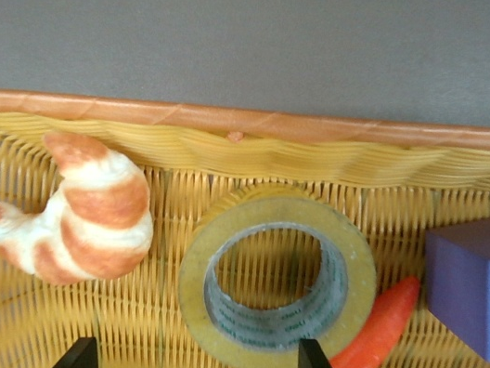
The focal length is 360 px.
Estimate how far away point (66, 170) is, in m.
0.192
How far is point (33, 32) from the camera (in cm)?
22.2
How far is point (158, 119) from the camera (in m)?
0.175
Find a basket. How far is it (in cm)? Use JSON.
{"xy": [404, 179], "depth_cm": 22.2}
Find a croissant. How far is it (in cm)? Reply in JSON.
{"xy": [92, 232], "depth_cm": 19.8}
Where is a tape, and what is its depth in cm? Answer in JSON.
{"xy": [255, 341], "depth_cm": 22.5}
